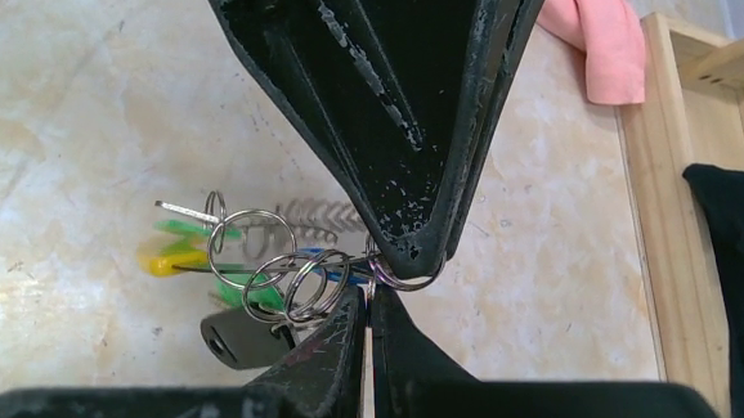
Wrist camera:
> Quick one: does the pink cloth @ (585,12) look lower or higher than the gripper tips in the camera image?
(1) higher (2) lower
1
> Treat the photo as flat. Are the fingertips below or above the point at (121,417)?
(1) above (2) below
1
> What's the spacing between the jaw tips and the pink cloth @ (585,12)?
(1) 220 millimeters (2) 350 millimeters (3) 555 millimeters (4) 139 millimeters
2
